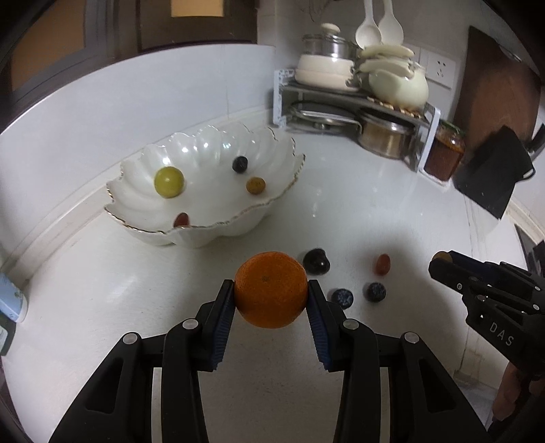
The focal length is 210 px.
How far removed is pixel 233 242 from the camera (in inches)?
9.90

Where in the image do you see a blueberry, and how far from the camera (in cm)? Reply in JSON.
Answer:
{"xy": [240, 164], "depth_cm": 33.1}

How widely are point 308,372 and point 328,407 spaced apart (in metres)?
0.04

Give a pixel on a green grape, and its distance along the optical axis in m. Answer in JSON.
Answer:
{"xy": [169, 182], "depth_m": 0.276}

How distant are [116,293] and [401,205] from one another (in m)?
0.44

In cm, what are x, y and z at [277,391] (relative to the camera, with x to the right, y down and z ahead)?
(0.6, 13.4, 13.8)

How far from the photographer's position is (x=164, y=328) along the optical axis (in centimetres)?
17.3

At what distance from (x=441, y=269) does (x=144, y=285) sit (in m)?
0.29

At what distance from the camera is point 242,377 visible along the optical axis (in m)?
0.15

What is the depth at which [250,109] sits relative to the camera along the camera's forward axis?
1.625 feet

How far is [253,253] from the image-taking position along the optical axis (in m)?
0.24

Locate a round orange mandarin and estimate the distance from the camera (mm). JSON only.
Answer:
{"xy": [271, 289], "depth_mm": 103}

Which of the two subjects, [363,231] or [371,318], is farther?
[363,231]

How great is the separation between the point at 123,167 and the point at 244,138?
0.22m

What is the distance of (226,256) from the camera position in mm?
237

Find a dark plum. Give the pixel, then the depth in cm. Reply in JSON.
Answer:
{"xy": [316, 261], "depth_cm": 20.9}

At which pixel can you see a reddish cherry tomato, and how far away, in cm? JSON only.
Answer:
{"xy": [382, 264], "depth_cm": 21.3}

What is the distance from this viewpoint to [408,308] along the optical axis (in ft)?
0.60

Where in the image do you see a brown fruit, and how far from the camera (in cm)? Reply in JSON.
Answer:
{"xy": [255, 186], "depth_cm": 29.1}

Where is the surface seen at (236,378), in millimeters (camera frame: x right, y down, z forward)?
(-28, 126, 146)

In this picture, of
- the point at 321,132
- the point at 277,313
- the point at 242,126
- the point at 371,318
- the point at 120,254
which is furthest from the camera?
the point at 321,132

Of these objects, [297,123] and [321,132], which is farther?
[297,123]

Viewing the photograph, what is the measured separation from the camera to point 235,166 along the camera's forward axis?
33.3 centimetres
